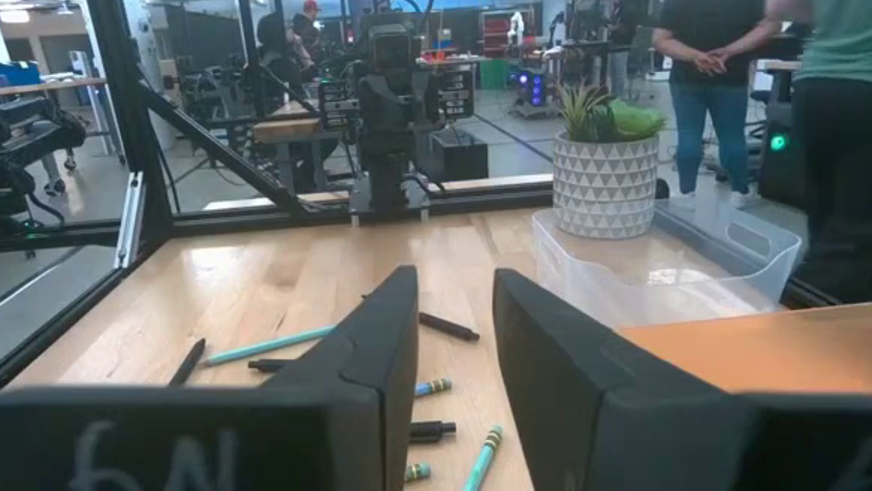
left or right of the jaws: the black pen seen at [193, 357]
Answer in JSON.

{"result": "left"}

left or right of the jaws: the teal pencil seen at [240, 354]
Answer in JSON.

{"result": "left"}

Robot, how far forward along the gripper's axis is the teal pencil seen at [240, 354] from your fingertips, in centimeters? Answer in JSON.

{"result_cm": 27}

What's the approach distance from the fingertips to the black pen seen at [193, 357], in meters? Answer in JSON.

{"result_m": 0.26}

